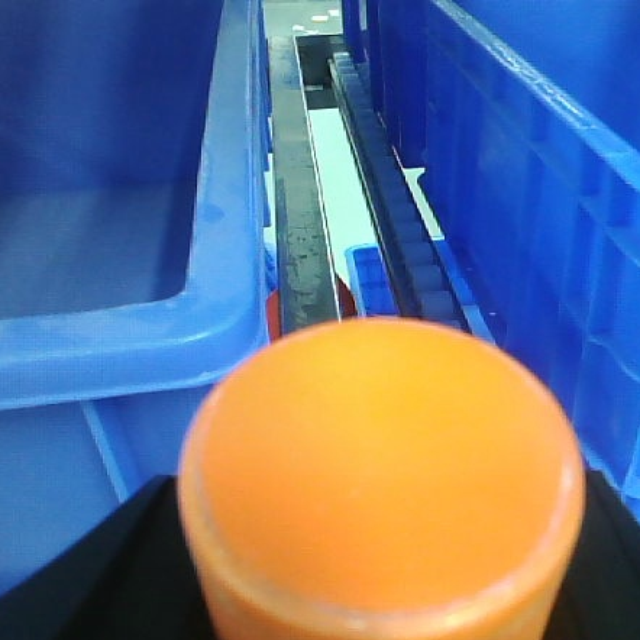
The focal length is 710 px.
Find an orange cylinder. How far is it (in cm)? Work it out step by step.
Pixel: (382, 464)
Opposite edges: (178, 506), (584, 506)
Size in the image = 584 - 178 = 406 px
Actual size ≈ 4.5 cm
Depth = focal length × actual size / size in the image = 710 × 4.5 / 406 = 7.9 cm
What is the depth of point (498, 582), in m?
0.070
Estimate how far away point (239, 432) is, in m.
0.083
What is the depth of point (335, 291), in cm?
42.6
